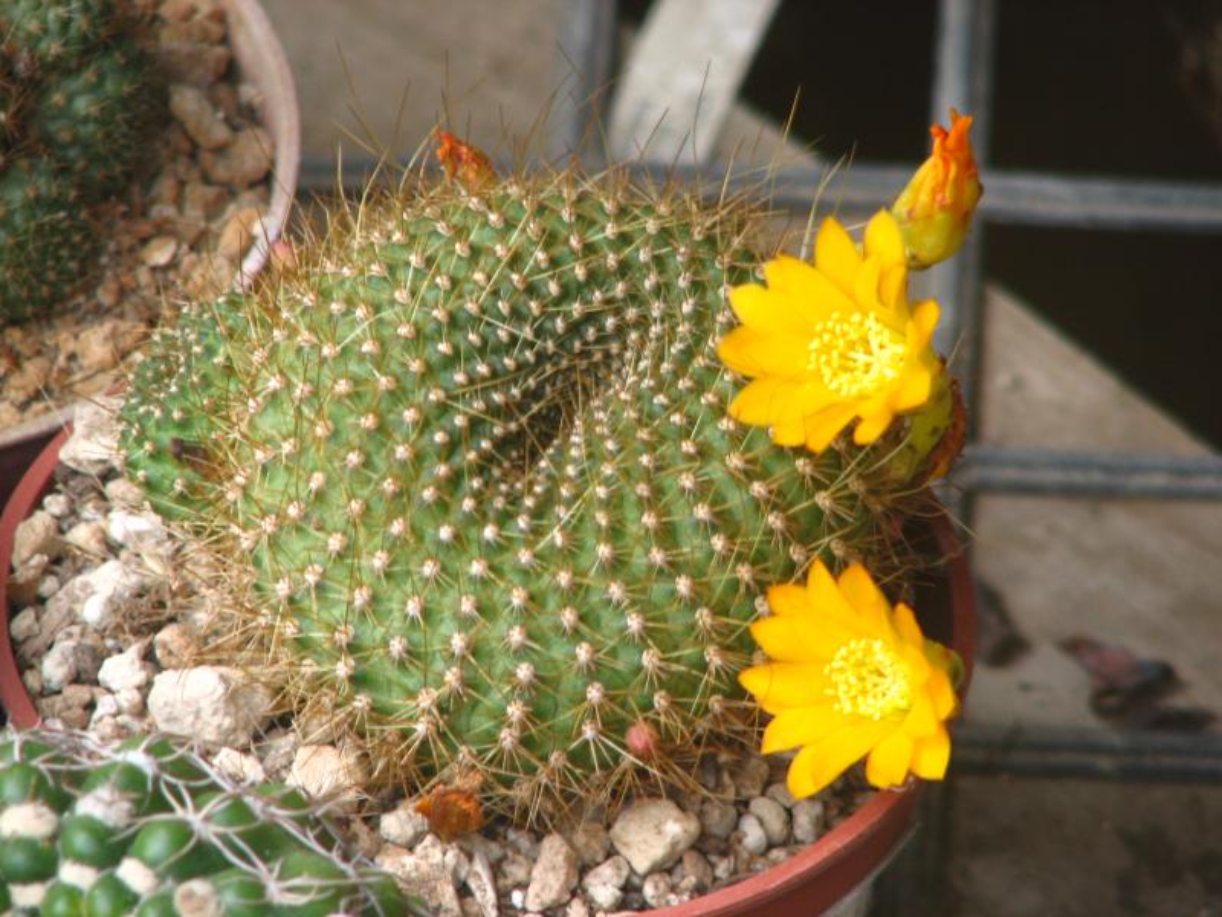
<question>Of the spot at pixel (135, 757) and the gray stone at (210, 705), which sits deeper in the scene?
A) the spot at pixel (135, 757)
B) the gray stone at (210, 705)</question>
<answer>B)</answer>
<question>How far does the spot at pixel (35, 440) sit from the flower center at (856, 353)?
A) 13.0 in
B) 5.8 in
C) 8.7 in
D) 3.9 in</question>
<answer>B)</answer>
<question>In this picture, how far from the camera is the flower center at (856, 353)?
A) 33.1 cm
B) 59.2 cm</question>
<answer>A)</answer>
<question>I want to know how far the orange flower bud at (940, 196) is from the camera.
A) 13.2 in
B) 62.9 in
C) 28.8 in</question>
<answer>A)</answer>
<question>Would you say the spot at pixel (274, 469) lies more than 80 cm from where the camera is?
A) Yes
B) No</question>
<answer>B)</answer>
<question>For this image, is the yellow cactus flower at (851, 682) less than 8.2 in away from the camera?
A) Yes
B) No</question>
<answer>B)</answer>
